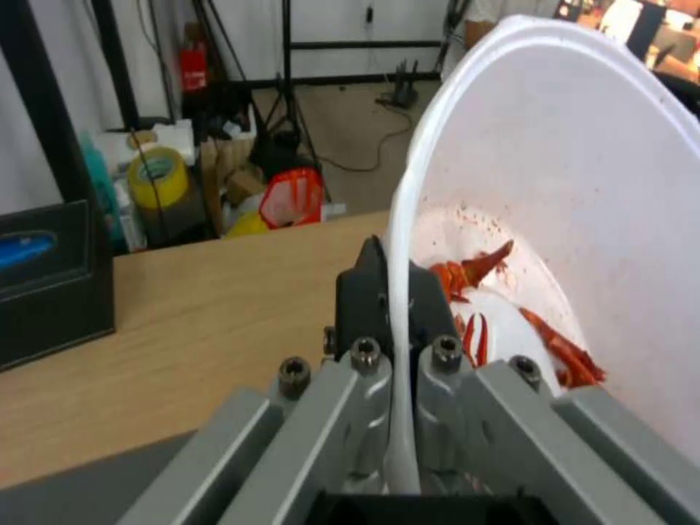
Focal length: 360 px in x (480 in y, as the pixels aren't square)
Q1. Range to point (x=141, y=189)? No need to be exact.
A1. 81 cm

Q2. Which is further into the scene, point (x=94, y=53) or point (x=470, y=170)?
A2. point (x=94, y=53)

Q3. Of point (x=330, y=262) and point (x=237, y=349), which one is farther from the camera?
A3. point (x=330, y=262)

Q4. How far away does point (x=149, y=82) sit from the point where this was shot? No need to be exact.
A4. 150 cm

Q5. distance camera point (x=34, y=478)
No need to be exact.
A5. 38 cm

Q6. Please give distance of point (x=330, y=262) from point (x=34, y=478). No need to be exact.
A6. 42 cm

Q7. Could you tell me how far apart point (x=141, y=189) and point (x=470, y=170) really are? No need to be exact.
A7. 81 cm

